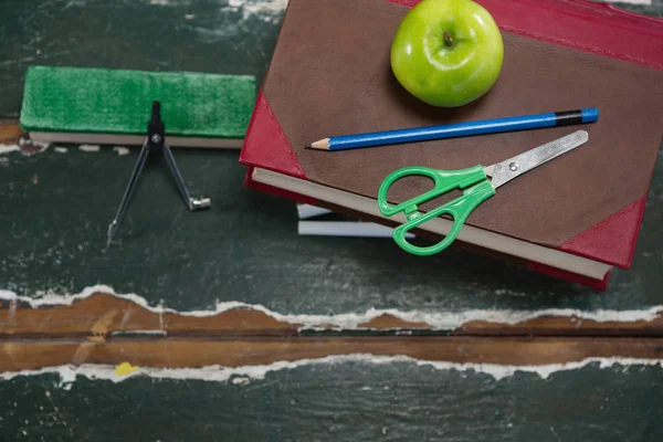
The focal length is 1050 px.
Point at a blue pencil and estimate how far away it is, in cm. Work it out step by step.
Pixel: (456, 129)
Opposite edges: (306, 145), (598, 114)
Size in pixels = sqrt((598 - 306)**2 + (145 - 114)**2) = 294 px
True size ~ 17.6 cm
Distance from the camera = focal length * true size / size in pixels = 1050 * 17.6 / 294 = 62.9 cm
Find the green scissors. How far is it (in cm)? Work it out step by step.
Pixel: (471, 186)
Opposite edges: (385, 214), (588, 135)
Size in pixels = sqrt((588 - 385)**2 + (214 - 135)**2) = 218 px
True size ~ 13.0 cm
Distance from the camera = focal length * true size / size in pixels = 1050 * 13.0 / 218 = 62.6 cm
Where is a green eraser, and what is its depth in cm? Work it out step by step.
Pixel: (133, 106)
Opposite edges: (24, 104), (252, 108)
Size in pixels = sqrt((252 - 24)**2 + (108 - 104)**2) = 228 px
True size ~ 15.1 cm
Distance from the camera = focal length * true size / size in pixels = 1050 * 15.1 / 228 = 69.5 cm
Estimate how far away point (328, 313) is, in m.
0.70
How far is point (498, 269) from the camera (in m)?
0.71
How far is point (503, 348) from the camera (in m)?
0.70
